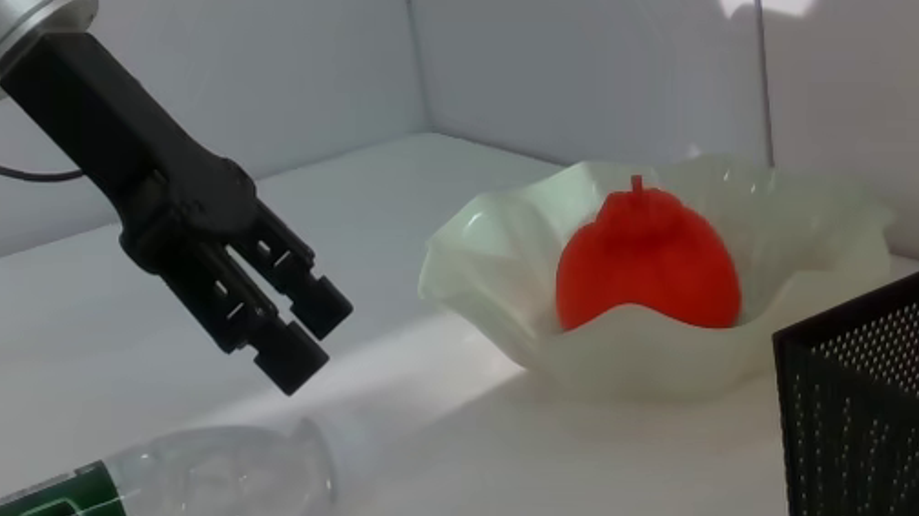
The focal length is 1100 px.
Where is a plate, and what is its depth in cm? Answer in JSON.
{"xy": [489, 268], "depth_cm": 58.0}
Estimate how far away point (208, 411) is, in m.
0.551
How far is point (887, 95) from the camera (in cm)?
56.3
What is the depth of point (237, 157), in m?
0.941
